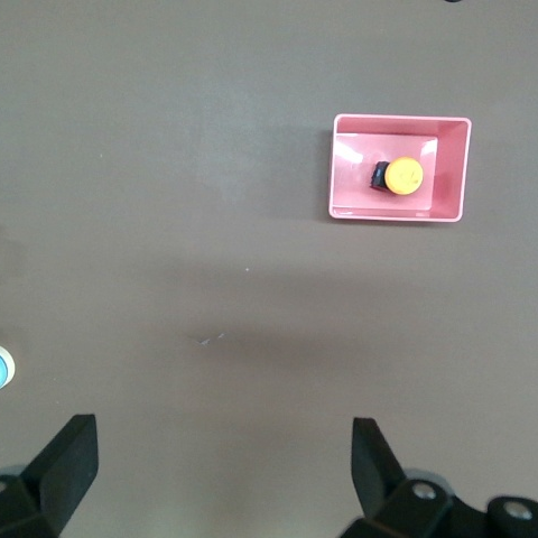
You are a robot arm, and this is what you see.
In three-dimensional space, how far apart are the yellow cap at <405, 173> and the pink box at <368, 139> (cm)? 9.4 cm
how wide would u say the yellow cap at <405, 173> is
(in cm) 4.0 cm
